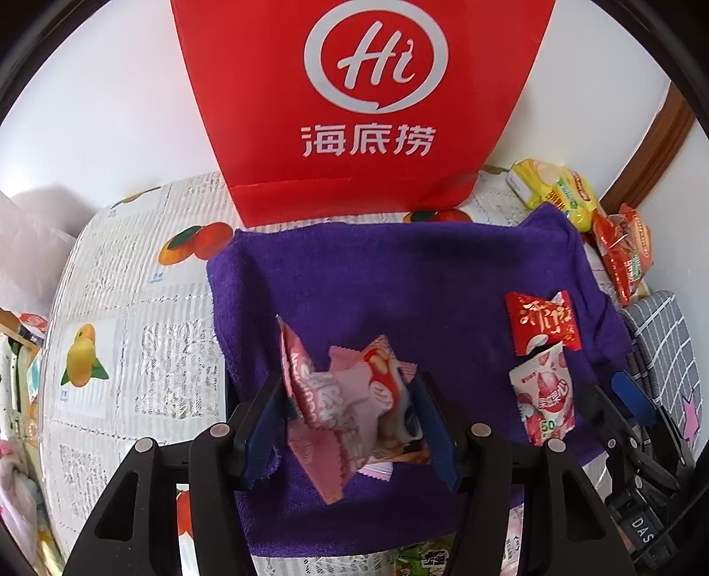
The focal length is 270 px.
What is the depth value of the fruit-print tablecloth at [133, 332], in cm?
Around 18.1 centimeters.
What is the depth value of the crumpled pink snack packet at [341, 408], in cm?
Around 8.4 centimeters.
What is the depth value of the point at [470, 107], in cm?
Around 13.8 centimeters.
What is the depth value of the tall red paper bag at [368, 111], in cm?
Around 14.2 centimeters.
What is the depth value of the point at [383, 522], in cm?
Around 11.8 centimeters.
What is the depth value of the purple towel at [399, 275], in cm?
Around 20.8 centimeters.
